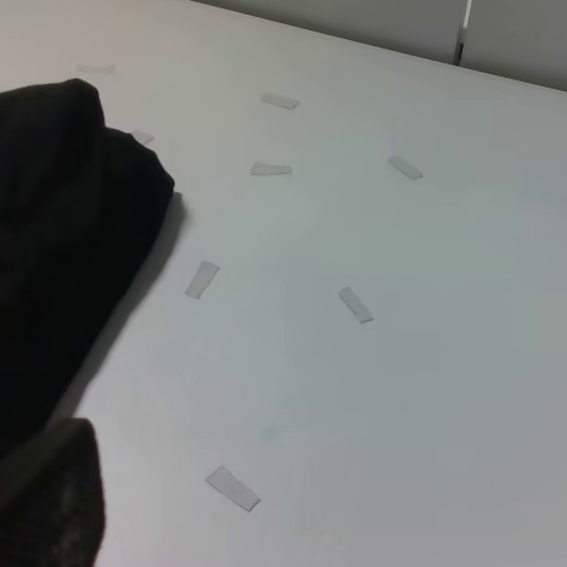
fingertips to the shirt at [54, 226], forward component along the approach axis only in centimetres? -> About 29.4 centimeters
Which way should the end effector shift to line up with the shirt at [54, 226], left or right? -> Left
